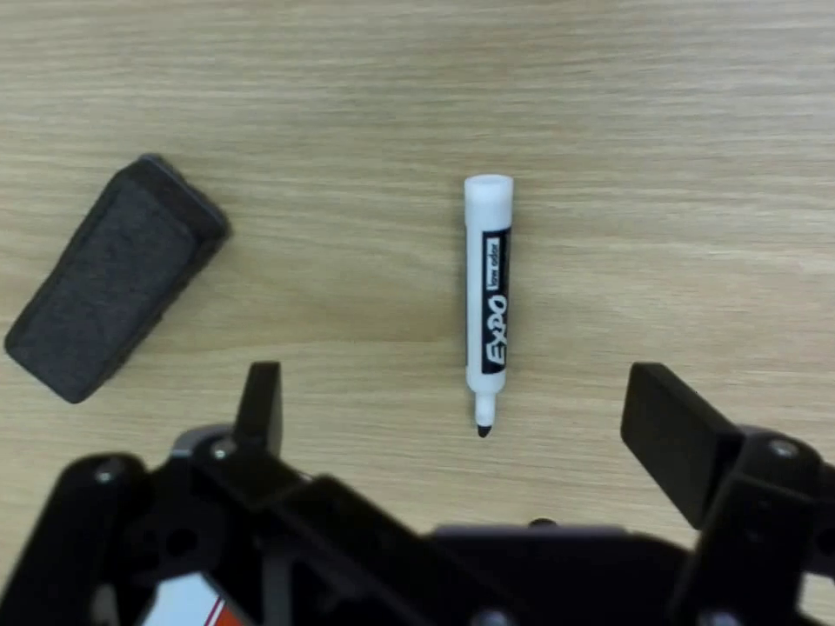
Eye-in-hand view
- Any idea how wide the dark eraser is?
- It's about 2.0 inches across.
- Let me know the depth of the round wooden table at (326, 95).
- 10.1 inches from the camera.
- I'm about to grab the black marker. How wide is it?
- I'd put it at 0.7 inches.
